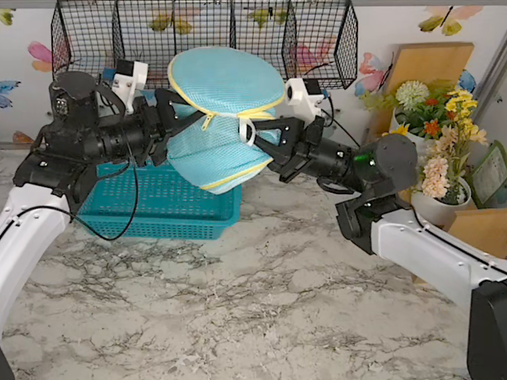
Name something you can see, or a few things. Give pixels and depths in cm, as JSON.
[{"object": "large white flower pot", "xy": [427, 102], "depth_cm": 99.4}, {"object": "green framed small sign", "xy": [495, 170], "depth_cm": 112.6}]
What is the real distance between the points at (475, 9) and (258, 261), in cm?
66.5
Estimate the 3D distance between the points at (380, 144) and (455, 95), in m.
0.351
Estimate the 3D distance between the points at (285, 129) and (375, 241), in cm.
18.9
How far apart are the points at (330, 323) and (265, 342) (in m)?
0.130
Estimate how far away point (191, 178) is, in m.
0.714
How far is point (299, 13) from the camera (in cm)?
96.5
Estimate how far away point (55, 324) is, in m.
0.943
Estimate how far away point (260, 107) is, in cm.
67.5
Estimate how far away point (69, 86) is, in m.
0.601
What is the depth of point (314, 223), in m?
1.092
